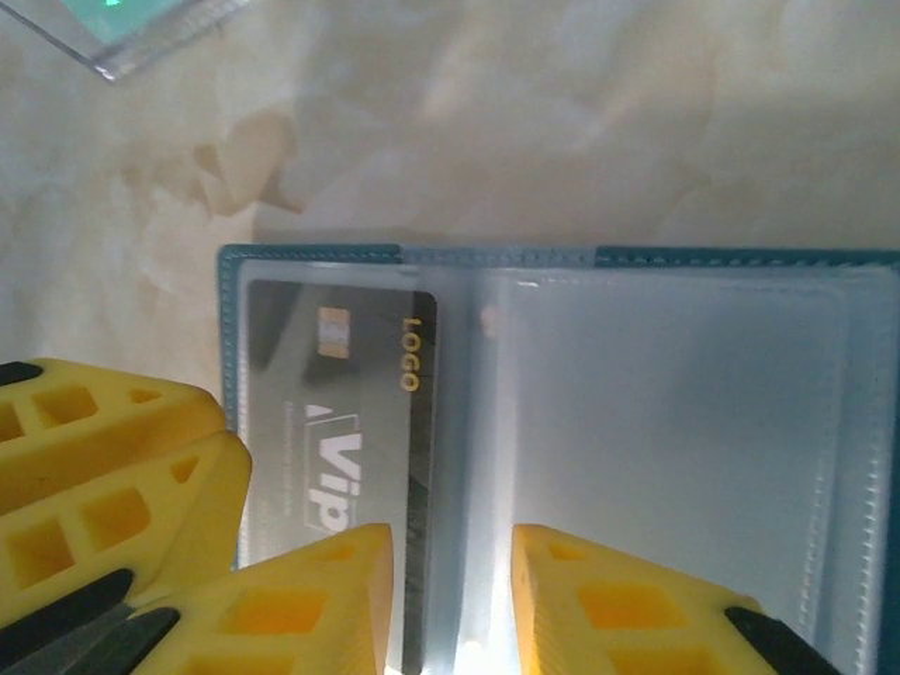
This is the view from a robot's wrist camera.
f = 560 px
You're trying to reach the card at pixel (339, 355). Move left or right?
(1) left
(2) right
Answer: (1)
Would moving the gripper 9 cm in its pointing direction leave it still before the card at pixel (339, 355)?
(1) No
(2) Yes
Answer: (1)
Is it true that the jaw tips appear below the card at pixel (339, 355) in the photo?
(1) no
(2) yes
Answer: (2)
